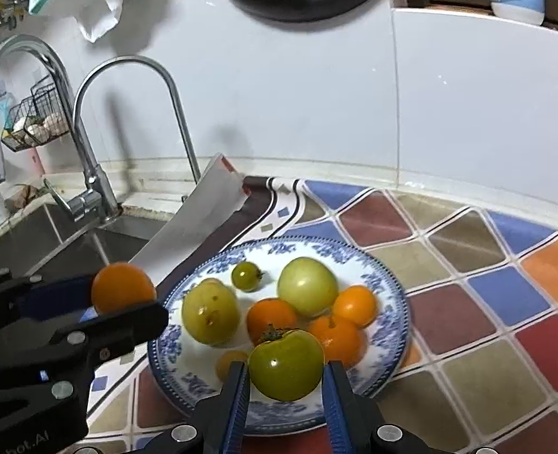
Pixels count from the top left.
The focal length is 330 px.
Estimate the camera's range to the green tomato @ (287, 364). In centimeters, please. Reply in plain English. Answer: It's roughly 11.2 cm from the lens.
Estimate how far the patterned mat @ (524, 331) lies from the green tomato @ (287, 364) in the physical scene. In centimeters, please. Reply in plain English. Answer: 23.5 cm
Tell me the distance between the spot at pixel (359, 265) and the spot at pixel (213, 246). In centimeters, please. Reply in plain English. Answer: Somewhere around 17.9 cm.
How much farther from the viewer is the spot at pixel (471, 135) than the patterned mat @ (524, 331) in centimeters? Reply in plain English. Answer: 8.3 cm farther.
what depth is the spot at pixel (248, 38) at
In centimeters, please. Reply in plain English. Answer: Somewhere near 37.1 cm.
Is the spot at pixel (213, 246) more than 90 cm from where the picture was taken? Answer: No
